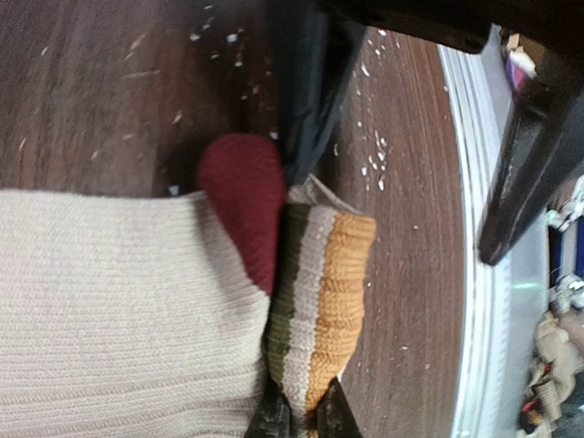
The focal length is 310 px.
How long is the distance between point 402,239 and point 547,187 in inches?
3.51

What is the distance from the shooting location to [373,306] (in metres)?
0.132

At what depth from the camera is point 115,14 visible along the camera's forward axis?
0.069 metres

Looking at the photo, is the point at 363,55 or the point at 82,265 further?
the point at 363,55

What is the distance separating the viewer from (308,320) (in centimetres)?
7.6

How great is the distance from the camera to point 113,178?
0.233 ft

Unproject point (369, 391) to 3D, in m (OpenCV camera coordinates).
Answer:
(0.032, 0.076, 0.127)

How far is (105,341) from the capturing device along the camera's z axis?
63 millimetres

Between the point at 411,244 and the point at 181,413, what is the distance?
0.132m

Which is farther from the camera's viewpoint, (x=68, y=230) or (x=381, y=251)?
(x=381, y=251)

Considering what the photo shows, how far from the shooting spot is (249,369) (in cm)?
8.1

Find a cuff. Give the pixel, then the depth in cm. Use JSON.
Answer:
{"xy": [319, 292], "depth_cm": 7.5}

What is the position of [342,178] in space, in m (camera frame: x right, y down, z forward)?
(0.018, -0.020, 0.125)

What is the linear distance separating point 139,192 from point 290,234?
4.3 cm

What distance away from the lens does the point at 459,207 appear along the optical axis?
20.1 cm

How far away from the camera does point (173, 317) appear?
0.074 meters

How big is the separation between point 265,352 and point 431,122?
177 mm

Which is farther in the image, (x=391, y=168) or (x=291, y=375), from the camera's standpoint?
(x=391, y=168)
